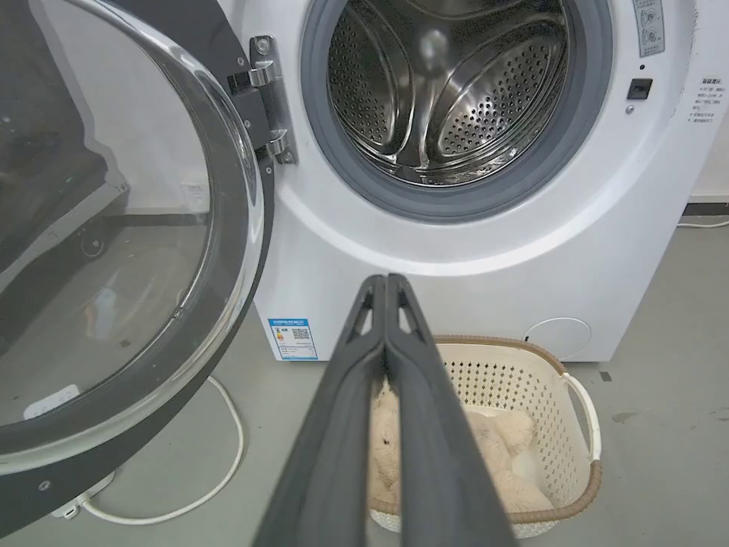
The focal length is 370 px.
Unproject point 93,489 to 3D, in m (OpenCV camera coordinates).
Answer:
(-0.410, 0.328, 0.582)

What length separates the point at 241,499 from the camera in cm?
55.8

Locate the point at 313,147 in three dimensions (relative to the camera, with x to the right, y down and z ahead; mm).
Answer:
(-64, -156, 461)

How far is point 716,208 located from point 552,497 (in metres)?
1.020

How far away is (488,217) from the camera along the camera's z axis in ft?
1.619

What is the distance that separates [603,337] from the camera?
58.9 centimetres

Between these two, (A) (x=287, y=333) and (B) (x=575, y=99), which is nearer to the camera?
(B) (x=575, y=99)

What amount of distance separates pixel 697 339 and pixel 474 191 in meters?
0.598

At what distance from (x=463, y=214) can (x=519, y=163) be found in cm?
9.7

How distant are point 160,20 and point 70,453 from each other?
30.8 cm

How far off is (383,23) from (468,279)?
501 mm

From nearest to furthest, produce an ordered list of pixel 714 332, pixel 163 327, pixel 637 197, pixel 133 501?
pixel 163 327
pixel 637 197
pixel 133 501
pixel 714 332

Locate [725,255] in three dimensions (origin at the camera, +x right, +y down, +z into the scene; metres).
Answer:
(0.917, -0.044, 0.841)

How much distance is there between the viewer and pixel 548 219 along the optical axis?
47.9cm

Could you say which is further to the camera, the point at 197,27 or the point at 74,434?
the point at 197,27

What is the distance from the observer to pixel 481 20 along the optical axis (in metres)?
0.637

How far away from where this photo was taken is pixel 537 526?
401mm

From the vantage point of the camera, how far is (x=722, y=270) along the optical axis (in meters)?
0.803

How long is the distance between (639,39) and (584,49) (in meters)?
0.055

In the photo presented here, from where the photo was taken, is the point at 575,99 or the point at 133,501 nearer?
the point at 575,99

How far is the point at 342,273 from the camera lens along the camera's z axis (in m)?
0.557

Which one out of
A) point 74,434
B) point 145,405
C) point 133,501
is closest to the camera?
point 74,434

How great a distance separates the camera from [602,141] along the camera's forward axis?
1.350 ft
